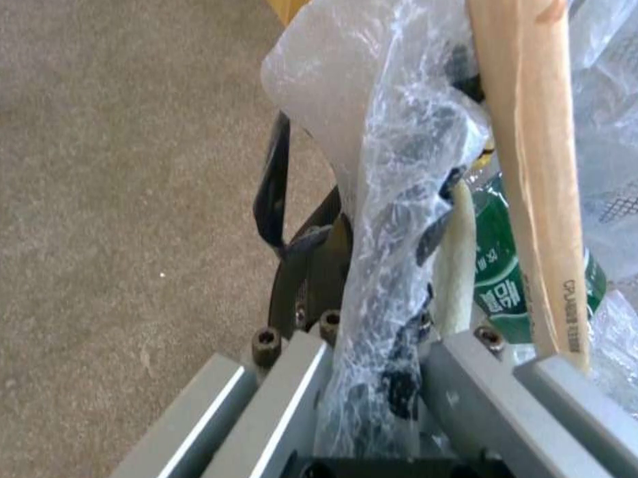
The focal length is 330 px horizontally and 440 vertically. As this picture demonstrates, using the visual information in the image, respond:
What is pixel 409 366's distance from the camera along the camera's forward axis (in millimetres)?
93

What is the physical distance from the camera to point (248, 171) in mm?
503

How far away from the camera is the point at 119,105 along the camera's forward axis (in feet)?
1.60

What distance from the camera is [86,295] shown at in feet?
1.24

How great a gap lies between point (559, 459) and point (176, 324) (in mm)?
393

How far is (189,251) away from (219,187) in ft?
0.29

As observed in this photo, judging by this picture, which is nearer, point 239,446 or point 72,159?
point 239,446

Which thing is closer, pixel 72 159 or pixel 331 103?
pixel 331 103

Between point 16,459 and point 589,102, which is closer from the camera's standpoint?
point 589,102

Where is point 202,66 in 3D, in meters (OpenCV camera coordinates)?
(-0.196, -0.218, 0.562)

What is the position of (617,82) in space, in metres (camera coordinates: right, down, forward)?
(0.148, -0.058, 0.162)

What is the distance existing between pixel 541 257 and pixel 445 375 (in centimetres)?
4.4

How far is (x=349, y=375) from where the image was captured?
90mm

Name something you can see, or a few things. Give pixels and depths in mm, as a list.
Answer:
- stick (534, 166): 91 mm

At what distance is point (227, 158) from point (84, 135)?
191mm

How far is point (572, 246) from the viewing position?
0.10 meters

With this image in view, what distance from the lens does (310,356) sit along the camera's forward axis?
8.8 cm

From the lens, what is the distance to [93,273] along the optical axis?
388 mm
